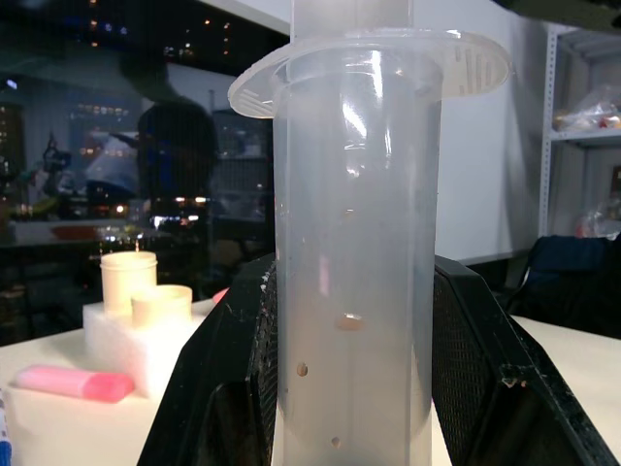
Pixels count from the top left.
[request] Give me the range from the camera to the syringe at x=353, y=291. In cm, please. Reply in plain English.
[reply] The z-distance from the camera to the syringe at x=353, y=291 is 7.5 cm.
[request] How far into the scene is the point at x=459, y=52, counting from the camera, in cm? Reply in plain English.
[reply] The point at x=459, y=52 sits 7.2 cm from the camera.
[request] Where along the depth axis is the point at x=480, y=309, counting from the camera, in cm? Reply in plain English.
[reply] The point at x=480, y=309 is at a depth of 6.9 cm.
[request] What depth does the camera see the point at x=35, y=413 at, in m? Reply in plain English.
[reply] From the lens, the point at x=35, y=413 is about 0.347 m away.
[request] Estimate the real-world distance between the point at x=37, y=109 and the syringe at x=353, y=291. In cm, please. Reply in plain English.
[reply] The estimated distance from the syringe at x=353, y=291 to the point at x=37, y=109 is 100.8 cm.
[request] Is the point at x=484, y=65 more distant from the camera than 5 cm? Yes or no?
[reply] Yes
